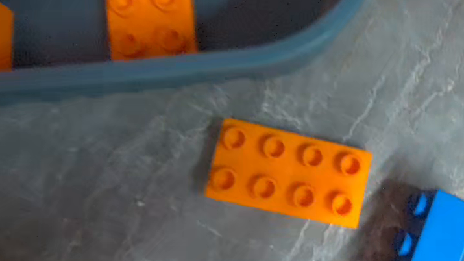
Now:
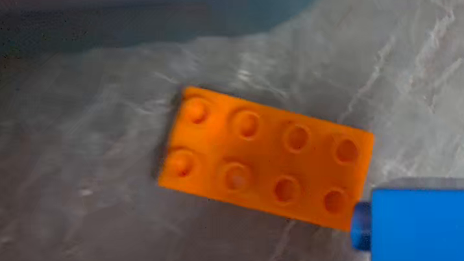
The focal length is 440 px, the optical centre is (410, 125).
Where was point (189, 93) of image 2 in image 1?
[227, 124]
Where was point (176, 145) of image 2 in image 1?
[218, 165]
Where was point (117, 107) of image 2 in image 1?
[164, 135]
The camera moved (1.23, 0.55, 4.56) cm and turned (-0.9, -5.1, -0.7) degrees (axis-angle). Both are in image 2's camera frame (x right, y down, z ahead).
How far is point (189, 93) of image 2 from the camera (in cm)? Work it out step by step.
Match in image 1: (227, 124)
Lens distortion: small
Without the rotation = (227, 124) rotated by (0.9, 5.1, 0.7) degrees = (271, 115)
Shift in x = 271 - 189 = 82 px
Pixels from centre = 271 - 410 = -139 px
Depth = (focal length * move right - pixels from centre * move ahead) / shift = (440 * 1.23 - (-139) * 4.56) / 82 = (541.2 - (-633.84)) / 82 = 1175.04 / 82 = 14.3 cm
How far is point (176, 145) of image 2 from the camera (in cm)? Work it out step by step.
Match in image 1: (218, 165)
Lens distortion: small
Without the rotation = (218, 165) rotated by (0.9, 5.1, 0.7) degrees = (263, 155)
Shift in x = 263 - 176 = 87 px
Pixels from centre = 263 - 410 = -147 px
Depth = (focal length * move right - pixels from centre * move ahead) / shift = (440 * 1.23 - (-147) * 4.56) / 87 = (541.2 - (-670.32)) / 87 = 1211.52 / 87 = 13.9 cm
